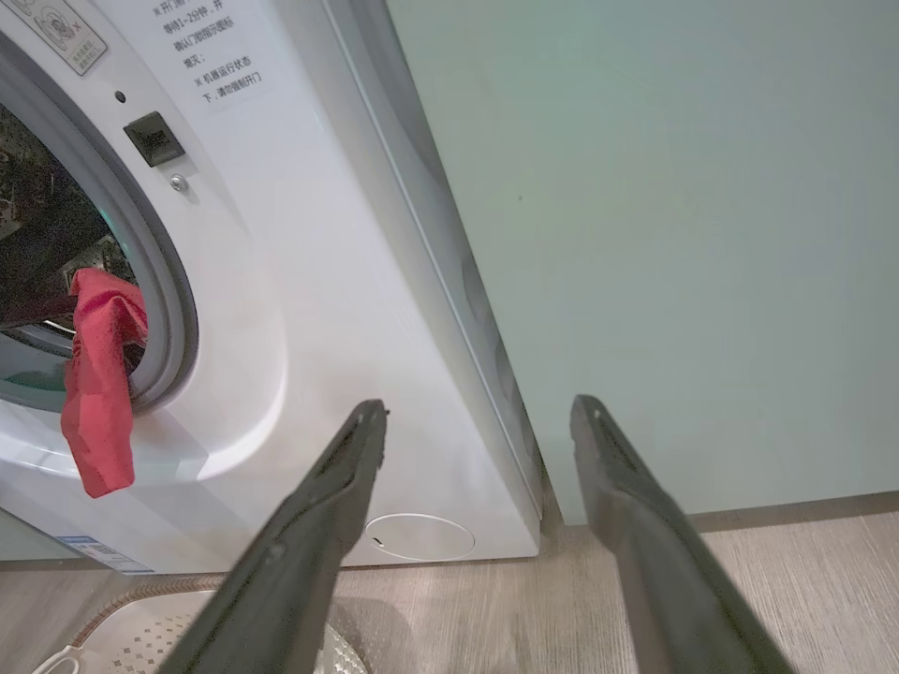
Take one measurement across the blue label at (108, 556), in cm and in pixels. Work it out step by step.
Physical size ≈ 11.2 cm
Edge pixels: (65, 535), (143, 574)
Size in pixels = √((143 - 65)² + (574 - 535)²) = 87 px
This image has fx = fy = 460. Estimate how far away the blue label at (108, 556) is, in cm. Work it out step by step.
Depth = focal length · physical size / size in pixels = 460 · 11.2 / 87 = 59.2 cm
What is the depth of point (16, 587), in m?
0.745
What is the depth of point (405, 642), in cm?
47.9
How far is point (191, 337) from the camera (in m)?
0.324
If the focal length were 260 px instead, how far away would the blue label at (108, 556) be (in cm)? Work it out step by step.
Depth = focal length · physical size / size in pixels = 260 · 11.2 / 87 = 33.5 cm
